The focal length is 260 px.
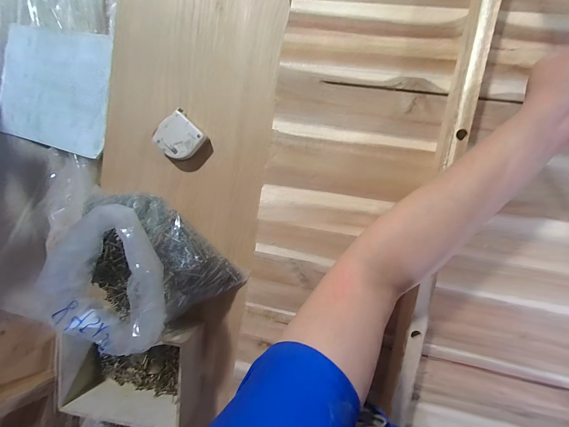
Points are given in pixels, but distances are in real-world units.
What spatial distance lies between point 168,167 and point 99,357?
1.075 ft

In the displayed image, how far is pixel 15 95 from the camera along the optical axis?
0.524 meters

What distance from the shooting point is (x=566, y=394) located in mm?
336

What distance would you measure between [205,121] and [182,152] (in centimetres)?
6.3

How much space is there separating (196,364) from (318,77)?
45.3 centimetres

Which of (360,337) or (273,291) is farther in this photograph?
(273,291)

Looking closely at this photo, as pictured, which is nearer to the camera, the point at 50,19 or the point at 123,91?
the point at 123,91

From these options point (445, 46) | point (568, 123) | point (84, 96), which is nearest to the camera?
point (568, 123)

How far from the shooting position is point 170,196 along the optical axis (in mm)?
419

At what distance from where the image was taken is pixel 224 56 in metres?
0.401

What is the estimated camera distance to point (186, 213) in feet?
1.376

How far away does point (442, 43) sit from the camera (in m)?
0.333

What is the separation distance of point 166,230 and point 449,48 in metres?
0.431

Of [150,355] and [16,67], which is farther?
[16,67]

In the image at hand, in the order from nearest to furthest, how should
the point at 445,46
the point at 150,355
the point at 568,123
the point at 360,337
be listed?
the point at 360,337 < the point at 568,123 < the point at 445,46 < the point at 150,355

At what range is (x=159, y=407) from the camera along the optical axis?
1.309 ft

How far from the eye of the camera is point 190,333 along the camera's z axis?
378 mm

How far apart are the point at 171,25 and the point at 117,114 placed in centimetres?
16.1

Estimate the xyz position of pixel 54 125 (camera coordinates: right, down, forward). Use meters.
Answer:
(-0.440, -0.168, 0.504)

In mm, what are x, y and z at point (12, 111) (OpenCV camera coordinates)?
(-544, -203, 526)

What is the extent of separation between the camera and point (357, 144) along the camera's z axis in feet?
1.142

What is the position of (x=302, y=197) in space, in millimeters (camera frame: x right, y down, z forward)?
(25, -23, 370)

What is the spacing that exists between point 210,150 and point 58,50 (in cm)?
38.4
